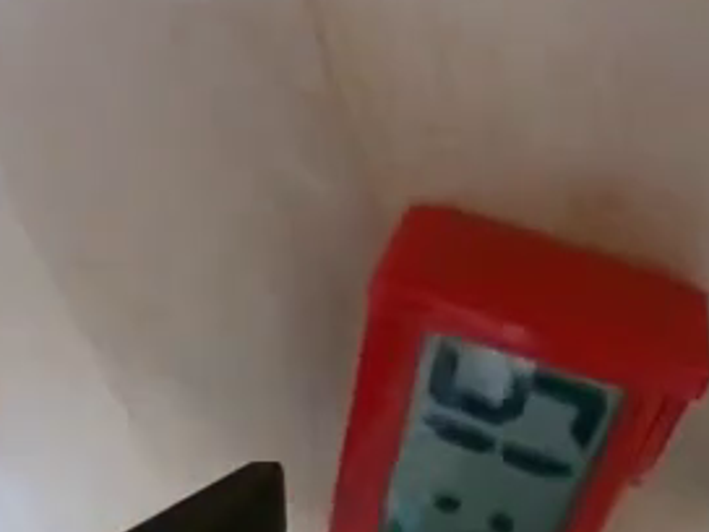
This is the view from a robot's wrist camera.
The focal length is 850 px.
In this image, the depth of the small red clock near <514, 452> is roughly 3.7 inches.
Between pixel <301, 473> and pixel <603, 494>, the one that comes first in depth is pixel <603, 494>.
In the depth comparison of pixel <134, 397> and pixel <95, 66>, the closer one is pixel <95, 66>.
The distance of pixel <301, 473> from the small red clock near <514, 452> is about 1.5 inches.
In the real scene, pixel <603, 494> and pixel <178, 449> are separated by 2.5 inches, point to point.
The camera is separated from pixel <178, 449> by 4.9 inches.
